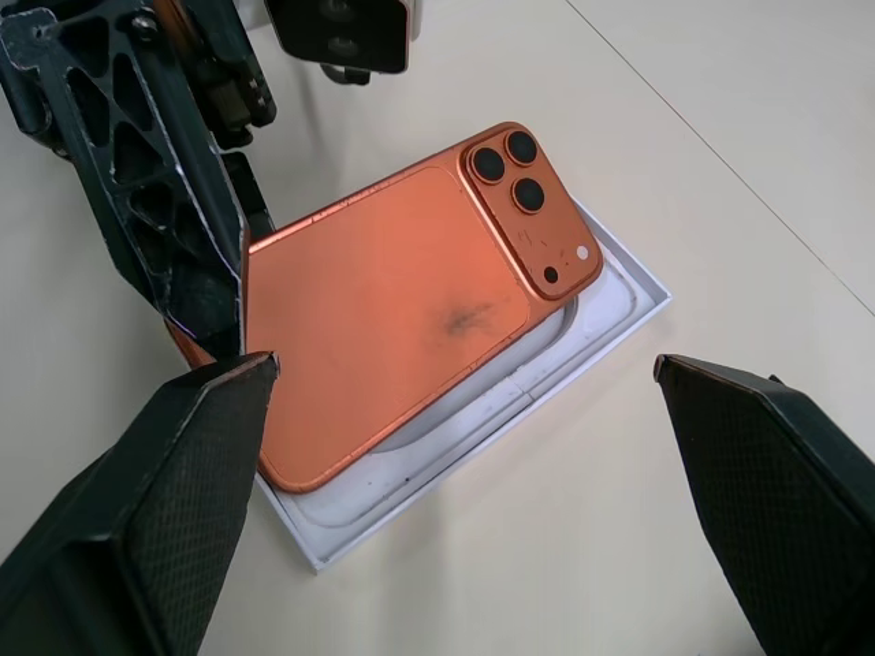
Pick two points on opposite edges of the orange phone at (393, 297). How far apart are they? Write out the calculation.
Real size ≈ 7.5 cm
Endpoints: (336, 202), (448, 388)
Apparent size = √((448 - 336)² + (388 - 202)²) = 217 px
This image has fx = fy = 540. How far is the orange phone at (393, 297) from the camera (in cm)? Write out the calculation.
Depth = focal length × real size / apparent size = 540 × 7.5 / 217 = 18.7 cm
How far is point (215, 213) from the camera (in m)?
0.101
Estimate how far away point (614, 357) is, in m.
0.237
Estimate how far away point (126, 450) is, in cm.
6.2
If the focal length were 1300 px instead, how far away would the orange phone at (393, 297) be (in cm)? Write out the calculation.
Depth = focal length × real size / apparent size = 1300 × 7.5 / 217 = 44.9 cm
